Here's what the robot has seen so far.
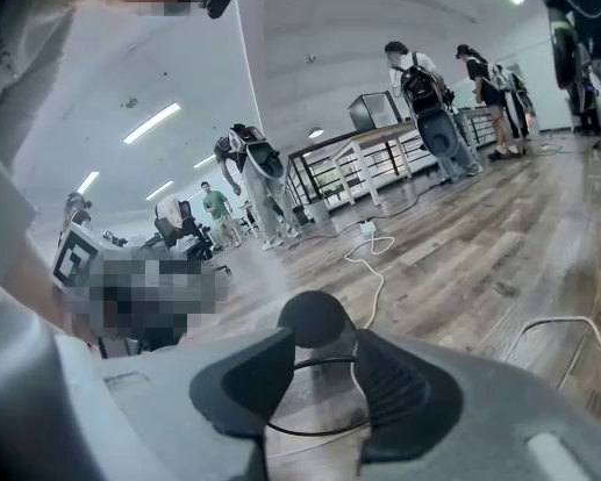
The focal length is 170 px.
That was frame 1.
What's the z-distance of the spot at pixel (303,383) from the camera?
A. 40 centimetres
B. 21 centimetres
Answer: A. 40 centimetres
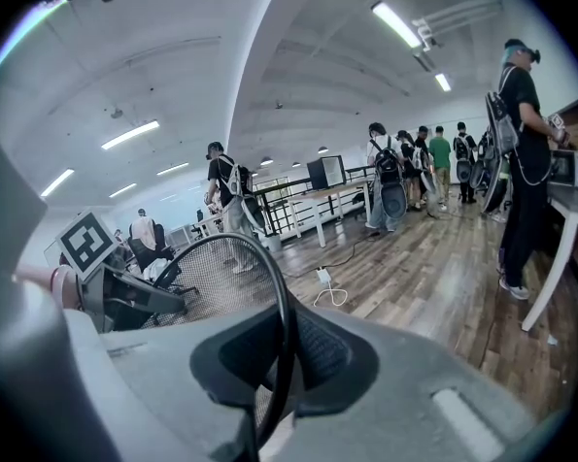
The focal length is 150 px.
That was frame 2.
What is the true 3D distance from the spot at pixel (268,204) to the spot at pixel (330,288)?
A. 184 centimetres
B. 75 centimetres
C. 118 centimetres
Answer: A. 184 centimetres
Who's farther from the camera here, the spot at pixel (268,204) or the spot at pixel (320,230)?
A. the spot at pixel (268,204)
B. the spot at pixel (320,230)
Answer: A. the spot at pixel (268,204)
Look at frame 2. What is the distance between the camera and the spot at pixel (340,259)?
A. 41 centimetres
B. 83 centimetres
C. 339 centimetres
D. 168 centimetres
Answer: D. 168 centimetres
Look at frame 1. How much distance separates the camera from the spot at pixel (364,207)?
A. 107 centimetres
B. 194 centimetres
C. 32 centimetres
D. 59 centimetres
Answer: B. 194 centimetres
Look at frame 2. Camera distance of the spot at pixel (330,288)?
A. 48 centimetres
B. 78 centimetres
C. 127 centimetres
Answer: C. 127 centimetres
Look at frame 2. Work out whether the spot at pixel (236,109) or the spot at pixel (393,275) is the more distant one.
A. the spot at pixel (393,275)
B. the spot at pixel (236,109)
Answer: B. the spot at pixel (236,109)
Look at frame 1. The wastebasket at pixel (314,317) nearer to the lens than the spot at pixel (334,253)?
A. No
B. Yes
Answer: B. Yes
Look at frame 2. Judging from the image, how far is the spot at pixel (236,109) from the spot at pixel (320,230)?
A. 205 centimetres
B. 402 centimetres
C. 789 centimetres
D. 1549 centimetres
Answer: A. 205 centimetres
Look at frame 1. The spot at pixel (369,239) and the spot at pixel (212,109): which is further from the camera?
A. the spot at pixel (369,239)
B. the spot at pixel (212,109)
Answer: B. the spot at pixel (212,109)
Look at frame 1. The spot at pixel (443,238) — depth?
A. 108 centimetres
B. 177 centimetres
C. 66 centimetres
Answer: C. 66 centimetres
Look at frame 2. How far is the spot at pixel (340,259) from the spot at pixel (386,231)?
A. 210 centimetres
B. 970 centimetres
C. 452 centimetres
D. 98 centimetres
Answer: D. 98 centimetres
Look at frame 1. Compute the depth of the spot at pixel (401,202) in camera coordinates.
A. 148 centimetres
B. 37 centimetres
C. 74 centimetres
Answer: A. 148 centimetres
